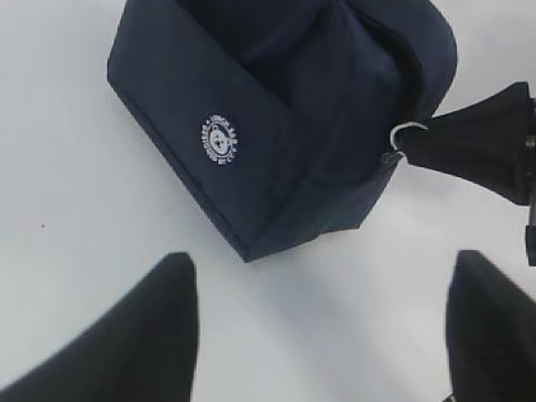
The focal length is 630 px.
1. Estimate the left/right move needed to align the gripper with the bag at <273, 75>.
0.028 meters to the left
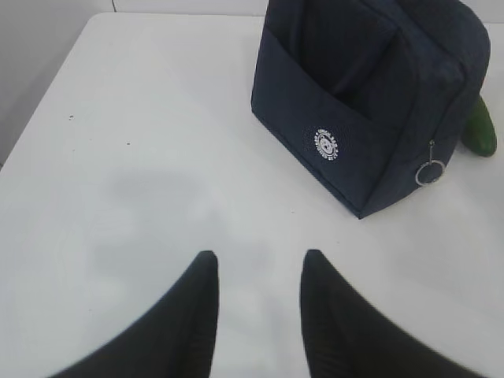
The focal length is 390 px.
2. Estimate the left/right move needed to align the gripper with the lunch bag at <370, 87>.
0.095 meters to the right
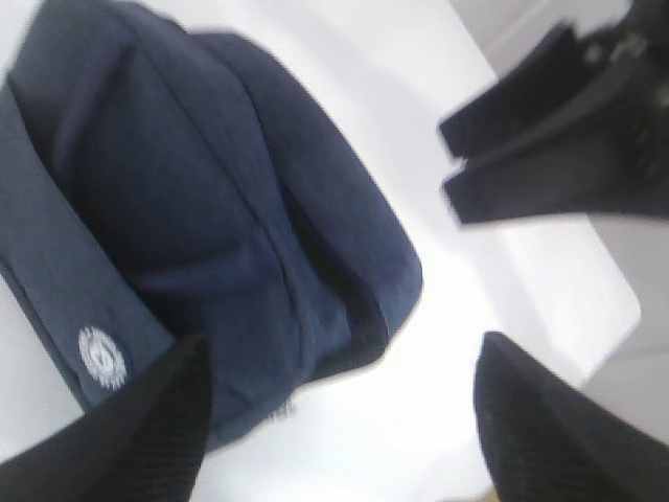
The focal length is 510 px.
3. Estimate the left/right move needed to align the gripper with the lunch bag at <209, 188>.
0.053 meters to the left
